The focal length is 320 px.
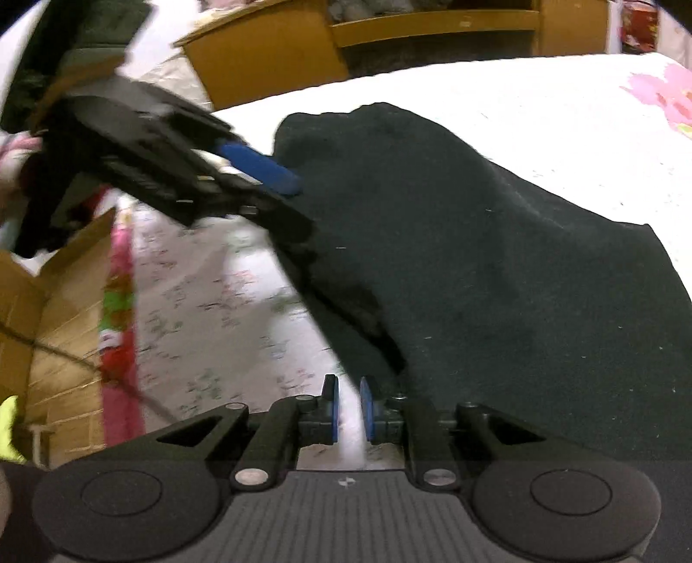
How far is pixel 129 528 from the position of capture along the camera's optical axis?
0.106 ft

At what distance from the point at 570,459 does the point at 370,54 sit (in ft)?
2.81

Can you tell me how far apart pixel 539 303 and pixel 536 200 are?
0.302 ft

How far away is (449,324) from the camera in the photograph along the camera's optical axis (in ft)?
0.51

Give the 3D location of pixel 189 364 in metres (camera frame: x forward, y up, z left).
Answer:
(0.209, -0.045, 0.117)

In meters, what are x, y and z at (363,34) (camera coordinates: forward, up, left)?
(0.548, 0.618, -0.029)

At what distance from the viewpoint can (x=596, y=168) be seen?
207mm

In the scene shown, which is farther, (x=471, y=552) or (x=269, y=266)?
(x=269, y=266)

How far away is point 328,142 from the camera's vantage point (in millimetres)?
254

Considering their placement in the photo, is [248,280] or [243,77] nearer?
[248,280]

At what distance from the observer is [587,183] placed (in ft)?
0.66

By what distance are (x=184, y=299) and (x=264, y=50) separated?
26.61 inches

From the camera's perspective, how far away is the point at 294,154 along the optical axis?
0.26 meters

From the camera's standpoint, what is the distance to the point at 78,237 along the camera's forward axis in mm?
1275

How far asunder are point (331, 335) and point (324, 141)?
17.6cm

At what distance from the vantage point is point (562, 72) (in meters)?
0.29

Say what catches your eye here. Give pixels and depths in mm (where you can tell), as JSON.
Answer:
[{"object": "bed cover", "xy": [216, 303], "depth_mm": 228}, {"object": "cardboard box", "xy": [52, 303]}, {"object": "pants", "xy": [475, 259], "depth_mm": 167}]

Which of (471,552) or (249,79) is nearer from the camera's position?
(471,552)
